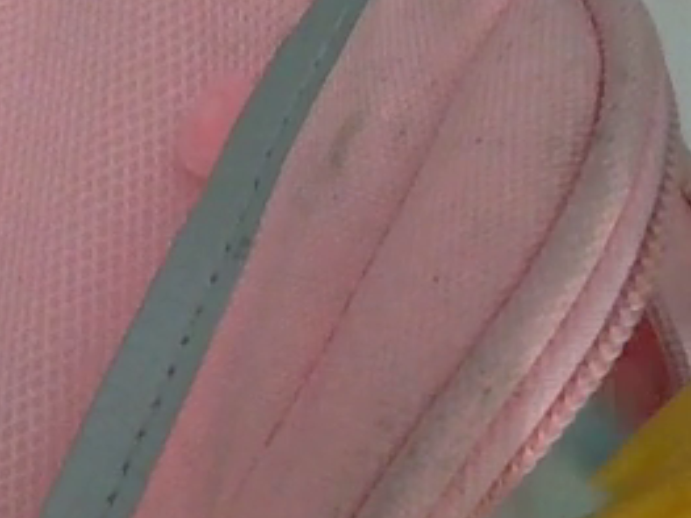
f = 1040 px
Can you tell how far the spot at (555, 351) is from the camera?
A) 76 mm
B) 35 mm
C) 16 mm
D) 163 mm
A) 76 mm
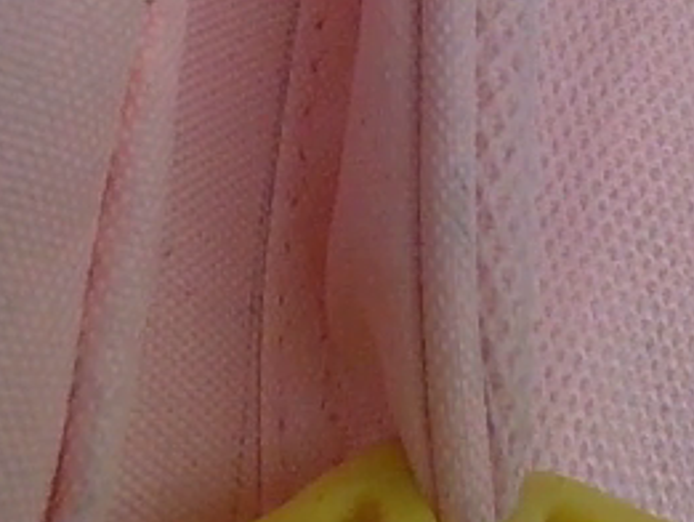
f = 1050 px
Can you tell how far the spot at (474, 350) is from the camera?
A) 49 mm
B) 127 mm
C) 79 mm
C) 79 mm
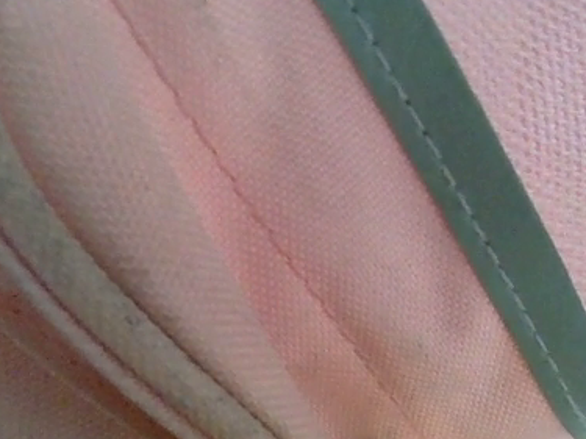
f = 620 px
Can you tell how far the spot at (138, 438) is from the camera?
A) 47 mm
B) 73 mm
B) 73 mm
